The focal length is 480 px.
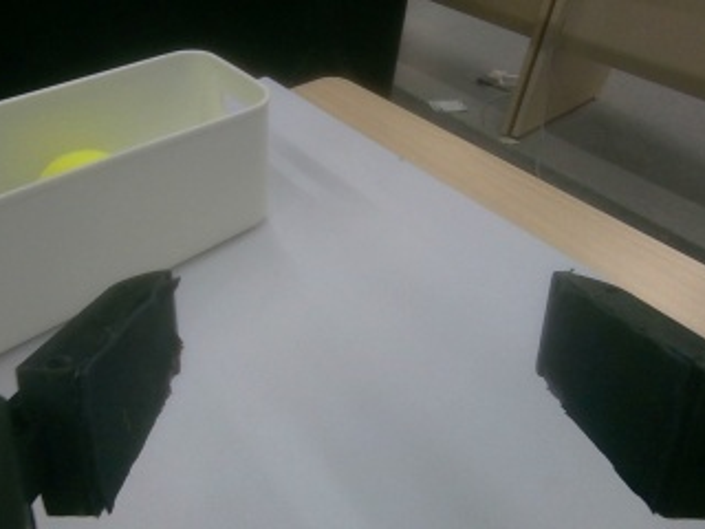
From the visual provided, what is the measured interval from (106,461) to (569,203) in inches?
16.69

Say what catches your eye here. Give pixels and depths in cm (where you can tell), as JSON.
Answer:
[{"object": "bin", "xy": [71, 221], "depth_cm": 22.9}, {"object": "ball", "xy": [76, 162]}]

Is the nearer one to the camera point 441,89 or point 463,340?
point 463,340

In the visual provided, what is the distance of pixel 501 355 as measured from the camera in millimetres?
275

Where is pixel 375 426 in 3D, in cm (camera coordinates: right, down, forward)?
(1.1, 8.1, 23.9)

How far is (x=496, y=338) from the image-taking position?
0.283 m

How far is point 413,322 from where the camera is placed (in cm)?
28.7

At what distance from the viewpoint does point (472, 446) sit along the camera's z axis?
0.237 metres

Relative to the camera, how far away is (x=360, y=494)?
216 millimetres

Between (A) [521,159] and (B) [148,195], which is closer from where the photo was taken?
(B) [148,195]

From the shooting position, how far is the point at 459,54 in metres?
2.232

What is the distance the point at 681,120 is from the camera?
1.906 m

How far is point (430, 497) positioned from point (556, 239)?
0.789 feet

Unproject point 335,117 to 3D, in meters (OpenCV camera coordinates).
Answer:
(-0.018, -0.152, 0.496)

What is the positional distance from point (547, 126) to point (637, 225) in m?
0.546

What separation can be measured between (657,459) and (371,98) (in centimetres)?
50.6

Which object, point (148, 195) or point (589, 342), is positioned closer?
point (589, 342)

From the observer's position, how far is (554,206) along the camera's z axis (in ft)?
1.360
